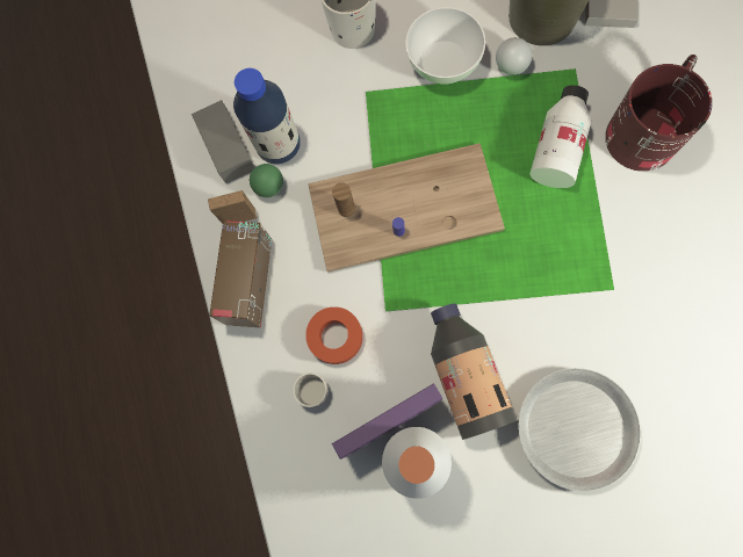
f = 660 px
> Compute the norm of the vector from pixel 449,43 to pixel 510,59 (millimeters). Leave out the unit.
86
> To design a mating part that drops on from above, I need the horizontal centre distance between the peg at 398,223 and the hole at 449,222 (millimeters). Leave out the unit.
59
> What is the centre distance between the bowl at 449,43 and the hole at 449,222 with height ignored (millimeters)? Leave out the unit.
211
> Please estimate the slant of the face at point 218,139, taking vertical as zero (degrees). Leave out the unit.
90
